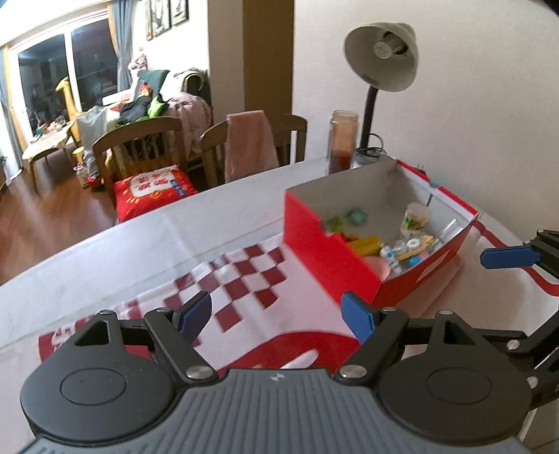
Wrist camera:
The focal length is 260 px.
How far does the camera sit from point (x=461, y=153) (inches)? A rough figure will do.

About 23 inches.

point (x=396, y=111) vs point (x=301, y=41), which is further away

Point (x=301, y=41).

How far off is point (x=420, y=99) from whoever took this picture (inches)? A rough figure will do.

About 24 inches.

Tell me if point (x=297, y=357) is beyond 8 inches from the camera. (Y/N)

Y.

